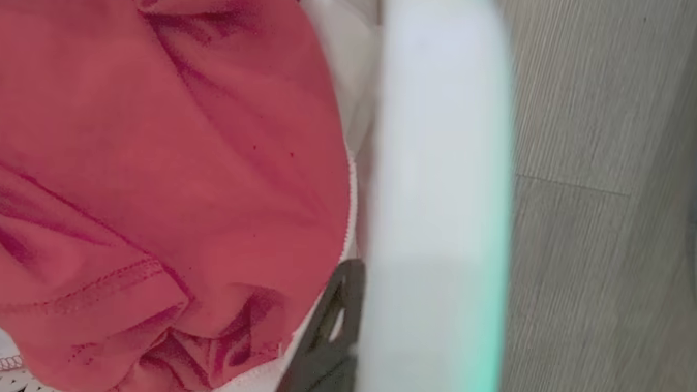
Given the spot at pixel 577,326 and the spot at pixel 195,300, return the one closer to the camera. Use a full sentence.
Between the spot at pixel 577,326 and the spot at pixel 195,300, the lens is nearest to the spot at pixel 195,300.
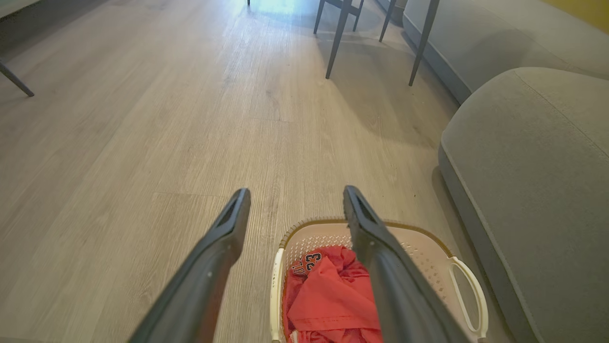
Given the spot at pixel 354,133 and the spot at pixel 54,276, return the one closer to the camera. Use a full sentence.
Between the spot at pixel 354,133 and the spot at pixel 54,276, the lens is nearest to the spot at pixel 54,276.
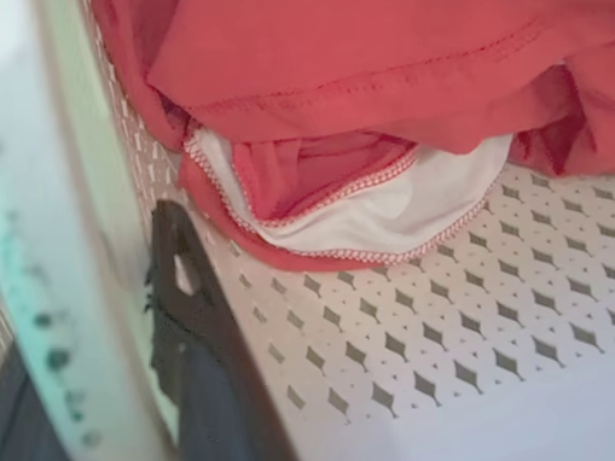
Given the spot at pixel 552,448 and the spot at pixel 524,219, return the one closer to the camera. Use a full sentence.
Between the spot at pixel 552,448 and the spot at pixel 524,219, the lens is nearest to the spot at pixel 552,448.
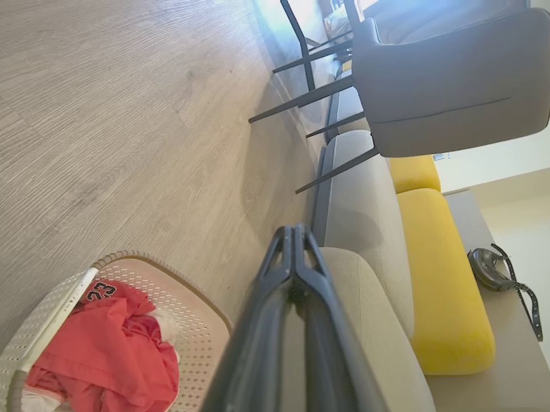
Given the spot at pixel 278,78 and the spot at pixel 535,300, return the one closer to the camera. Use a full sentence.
Between the spot at pixel 278,78 and the spot at pixel 535,300, the lens is nearest to the spot at pixel 278,78.
